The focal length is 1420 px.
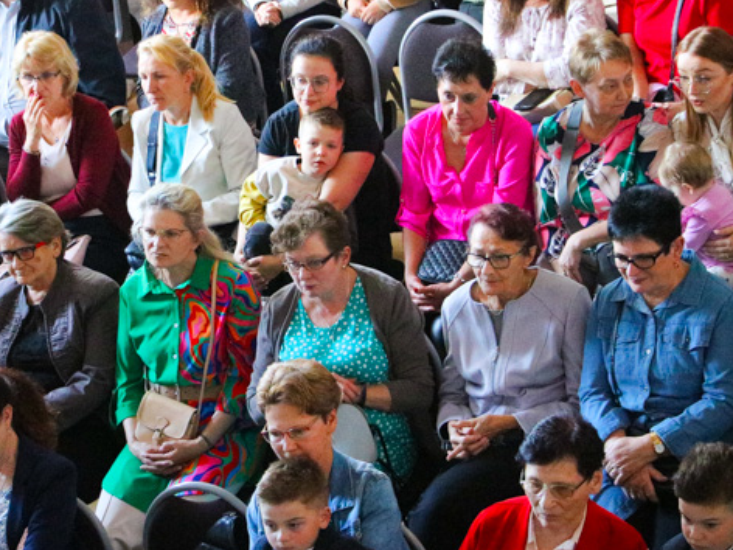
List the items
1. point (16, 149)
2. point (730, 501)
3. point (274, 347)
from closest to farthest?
point (730, 501)
point (274, 347)
point (16, 149)

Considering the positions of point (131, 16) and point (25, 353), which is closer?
point (25, 353)

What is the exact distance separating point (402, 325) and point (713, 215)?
85cm

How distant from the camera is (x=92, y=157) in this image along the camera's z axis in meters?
4.43

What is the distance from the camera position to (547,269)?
3786 mm

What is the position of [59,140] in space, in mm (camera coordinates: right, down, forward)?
(-967, -423, 4463)

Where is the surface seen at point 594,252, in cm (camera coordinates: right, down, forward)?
(61, -6, 381)

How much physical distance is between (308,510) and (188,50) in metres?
1.94

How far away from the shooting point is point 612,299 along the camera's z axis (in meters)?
3.32

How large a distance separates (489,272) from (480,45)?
2.97 feet

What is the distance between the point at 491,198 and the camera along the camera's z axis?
3.98 meters

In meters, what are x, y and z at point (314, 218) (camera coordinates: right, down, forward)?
(-0.13, -0.14, 3.42)

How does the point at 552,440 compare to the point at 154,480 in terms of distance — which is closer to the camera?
the point at 552,440

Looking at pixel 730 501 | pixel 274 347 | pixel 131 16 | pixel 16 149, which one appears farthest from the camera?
pixel 131 16

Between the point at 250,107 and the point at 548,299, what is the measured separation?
173cm

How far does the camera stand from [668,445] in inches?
126

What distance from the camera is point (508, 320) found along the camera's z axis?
3.41 m

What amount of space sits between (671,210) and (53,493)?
5.01 feet

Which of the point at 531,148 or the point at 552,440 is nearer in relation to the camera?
the point at 552,440

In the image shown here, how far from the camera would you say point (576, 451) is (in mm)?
2822

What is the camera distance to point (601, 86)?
3.80 metres

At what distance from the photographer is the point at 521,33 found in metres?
4.57

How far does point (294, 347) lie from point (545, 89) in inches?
59.1
